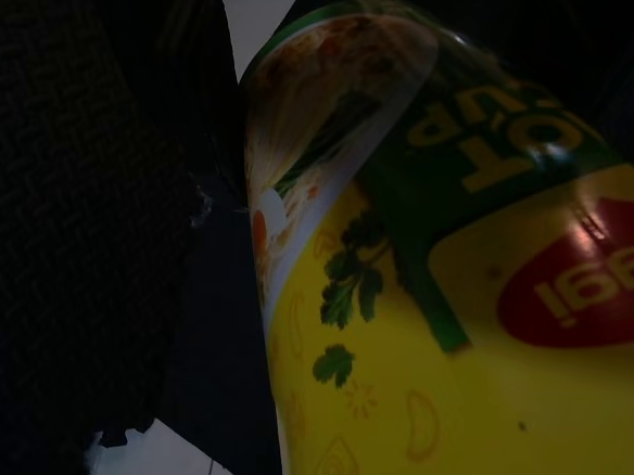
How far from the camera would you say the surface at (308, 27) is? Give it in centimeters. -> I'd say 9 cm.
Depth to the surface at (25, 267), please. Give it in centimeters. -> Approximately 43 cm.
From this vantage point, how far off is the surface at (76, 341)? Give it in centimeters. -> Close to 49 cm.
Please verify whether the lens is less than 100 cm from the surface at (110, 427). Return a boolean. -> true
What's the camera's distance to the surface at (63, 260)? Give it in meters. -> Around 0.46 m.
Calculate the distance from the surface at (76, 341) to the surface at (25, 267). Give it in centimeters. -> My estimate is 11 cm.
